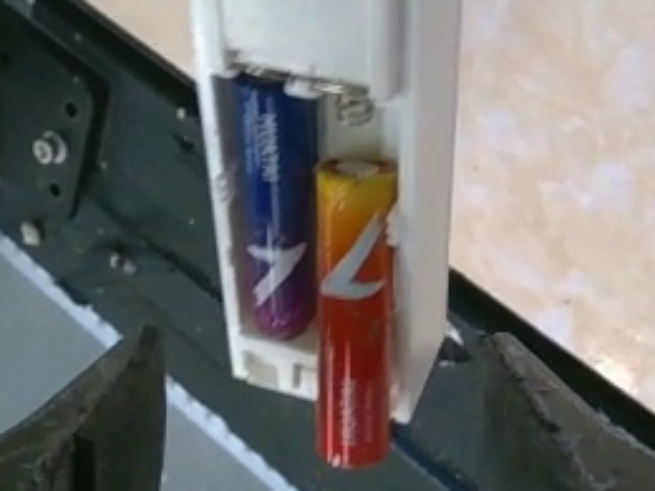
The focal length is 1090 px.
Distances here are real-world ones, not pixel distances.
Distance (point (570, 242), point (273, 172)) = 0.201 meters.
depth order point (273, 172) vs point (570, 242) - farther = Point (570, 242).
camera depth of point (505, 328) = 0.353 meters.
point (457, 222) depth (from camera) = 0.347 meters.
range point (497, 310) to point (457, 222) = 0.031 meters.
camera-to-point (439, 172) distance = 0.141 meters.
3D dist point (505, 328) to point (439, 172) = 0.219 meters.
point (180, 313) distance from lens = 0.435 meters.
